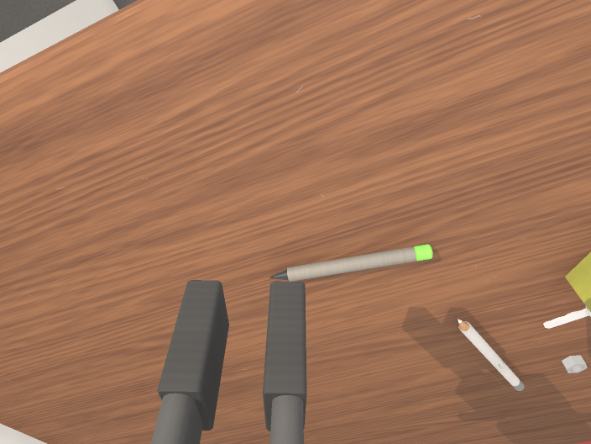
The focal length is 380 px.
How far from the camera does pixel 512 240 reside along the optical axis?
0.249 m

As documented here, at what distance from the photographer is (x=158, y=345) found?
317mm

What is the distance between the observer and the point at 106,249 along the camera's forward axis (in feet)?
0.798

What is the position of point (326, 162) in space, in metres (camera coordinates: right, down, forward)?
(0.016, -0.032, 0.206)

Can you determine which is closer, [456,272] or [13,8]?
[456,272]

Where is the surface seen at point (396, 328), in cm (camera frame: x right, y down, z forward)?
(8.2, 8.6, 31.1)

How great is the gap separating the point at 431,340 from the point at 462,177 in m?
0.169

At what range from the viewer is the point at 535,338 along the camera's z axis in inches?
12.85

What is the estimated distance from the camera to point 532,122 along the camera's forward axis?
0.193 m

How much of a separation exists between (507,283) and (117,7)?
103.3 cm

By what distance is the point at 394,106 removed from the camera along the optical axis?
186 mm

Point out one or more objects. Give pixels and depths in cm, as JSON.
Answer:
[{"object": "pen", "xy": [356, 263], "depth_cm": 24.7}, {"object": "nut", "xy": [574, 364], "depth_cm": 34.1}, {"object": "key", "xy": [568, 318], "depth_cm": 30.2}]

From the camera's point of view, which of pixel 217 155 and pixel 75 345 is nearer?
pixel 217 155

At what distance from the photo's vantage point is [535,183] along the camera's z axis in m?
0.219

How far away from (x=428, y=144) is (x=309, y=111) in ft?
0.214

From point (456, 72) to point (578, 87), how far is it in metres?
0.061

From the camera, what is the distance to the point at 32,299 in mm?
274

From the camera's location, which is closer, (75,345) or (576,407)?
(75,345)
